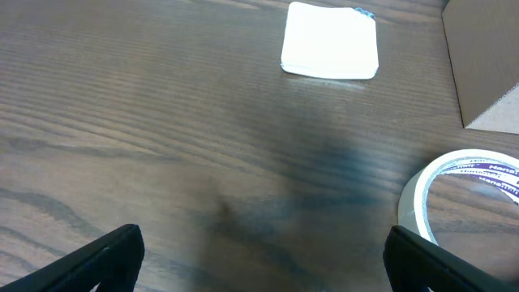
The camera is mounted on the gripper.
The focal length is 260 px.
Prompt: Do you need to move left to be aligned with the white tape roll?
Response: No

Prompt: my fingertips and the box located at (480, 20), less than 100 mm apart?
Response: No

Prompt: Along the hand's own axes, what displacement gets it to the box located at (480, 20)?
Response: Right 162 mm; up 71 mm; forward 144 mm

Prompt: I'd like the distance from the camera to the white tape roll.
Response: Approx. 164 mm

